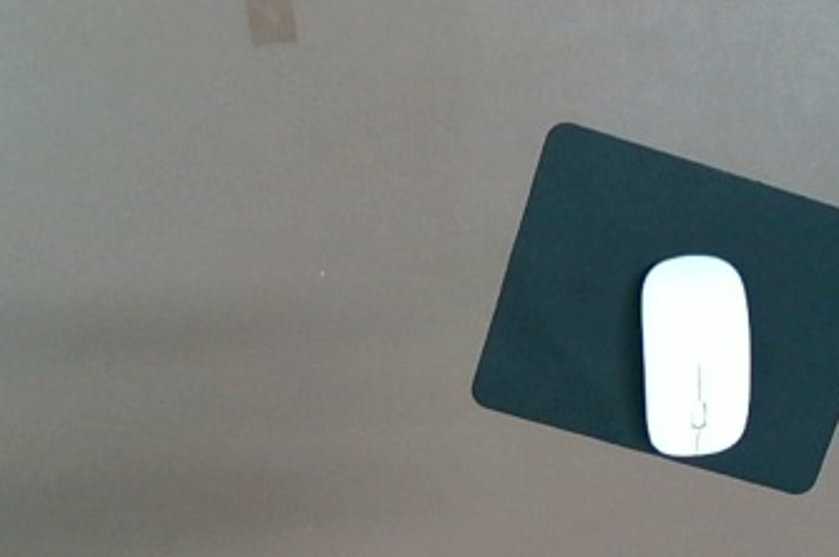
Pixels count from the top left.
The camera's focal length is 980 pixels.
Please work out how wide the white mouse located at (694, 294) is. (Unit: metres) Answer in JSON.
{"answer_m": 0.058}
What depth does the camera see the white mouse located at (694, 294) at? (Unit: metres) Answer in JSON.
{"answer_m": 0.526}
wondering how long the white mouse located at (694, 294) is
(Unit: metres) Answer in JSON.
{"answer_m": 0.110}
